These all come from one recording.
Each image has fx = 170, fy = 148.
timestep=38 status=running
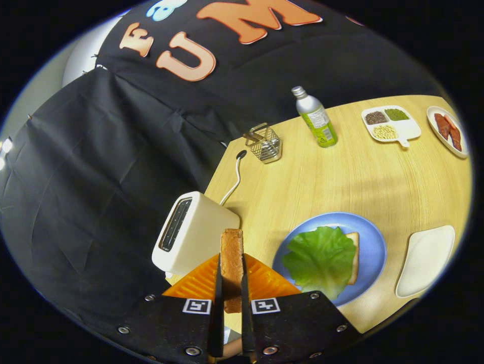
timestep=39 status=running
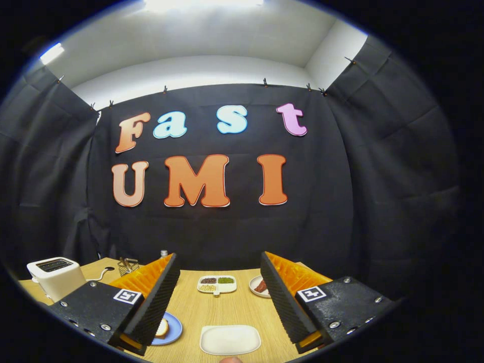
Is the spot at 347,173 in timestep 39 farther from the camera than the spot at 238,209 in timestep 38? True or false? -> true
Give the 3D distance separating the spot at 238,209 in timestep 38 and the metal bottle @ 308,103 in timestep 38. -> 38.1 centimetres
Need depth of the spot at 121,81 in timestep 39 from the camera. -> 120.2 centimetres
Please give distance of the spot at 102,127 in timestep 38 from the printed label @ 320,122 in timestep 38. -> 110.8 centimetres
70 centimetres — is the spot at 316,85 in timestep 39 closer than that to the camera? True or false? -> false
